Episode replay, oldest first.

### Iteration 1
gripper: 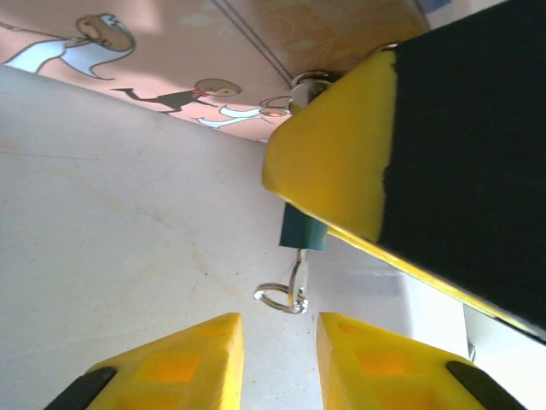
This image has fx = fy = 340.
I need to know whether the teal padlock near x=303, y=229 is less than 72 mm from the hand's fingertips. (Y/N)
Y


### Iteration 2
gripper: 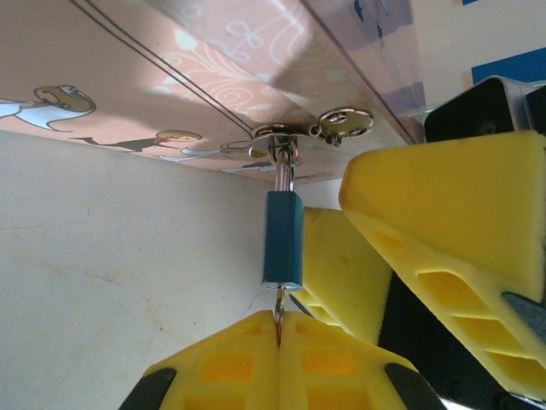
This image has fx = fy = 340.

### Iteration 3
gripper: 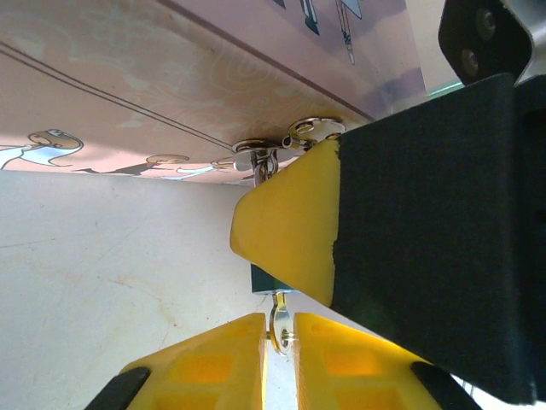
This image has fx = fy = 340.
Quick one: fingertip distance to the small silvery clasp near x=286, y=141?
55 mm

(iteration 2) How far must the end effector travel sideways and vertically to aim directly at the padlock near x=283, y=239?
1 mm to the right / 27 mm up

